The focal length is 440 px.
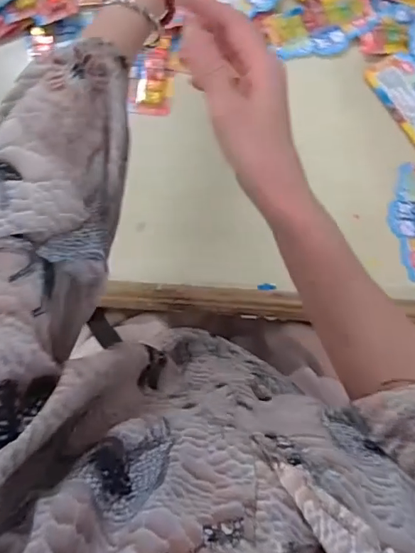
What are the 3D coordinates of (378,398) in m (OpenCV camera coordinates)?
(0.112, 0.076, 0.346)

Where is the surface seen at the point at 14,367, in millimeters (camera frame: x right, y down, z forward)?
(-87, 38, 200)

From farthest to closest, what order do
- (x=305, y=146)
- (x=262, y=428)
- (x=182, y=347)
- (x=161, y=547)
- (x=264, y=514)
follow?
(x=305, y=146) > (x=182, y=347) > (x=262, y=428) > (x=264, y=514) > (x=161, y=547)

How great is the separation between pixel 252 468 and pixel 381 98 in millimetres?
506

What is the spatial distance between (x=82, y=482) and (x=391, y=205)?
1.604ft

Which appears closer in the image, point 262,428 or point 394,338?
point 262,428

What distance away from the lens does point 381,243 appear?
1.838ft

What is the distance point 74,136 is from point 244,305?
0.31 m

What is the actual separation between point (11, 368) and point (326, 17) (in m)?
0.60

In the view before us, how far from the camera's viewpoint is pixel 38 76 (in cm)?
26.9

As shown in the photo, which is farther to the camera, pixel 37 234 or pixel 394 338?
pixel 394 338

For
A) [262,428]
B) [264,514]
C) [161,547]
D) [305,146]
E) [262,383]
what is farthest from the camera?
[305,146]

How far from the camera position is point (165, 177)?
26.90 inches

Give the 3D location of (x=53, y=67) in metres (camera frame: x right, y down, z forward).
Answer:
(-0.106, -0.144, 0.270)

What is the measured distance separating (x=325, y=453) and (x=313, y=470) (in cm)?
2.1

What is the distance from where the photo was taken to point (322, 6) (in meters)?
0.56

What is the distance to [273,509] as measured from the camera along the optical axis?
0.768 ft

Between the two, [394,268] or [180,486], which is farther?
[394,268]

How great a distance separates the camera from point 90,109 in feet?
0.93

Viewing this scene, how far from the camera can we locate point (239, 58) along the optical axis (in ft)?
0.85

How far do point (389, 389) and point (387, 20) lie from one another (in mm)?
507

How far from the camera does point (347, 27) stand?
585 mm

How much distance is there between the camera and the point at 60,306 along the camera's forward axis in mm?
258
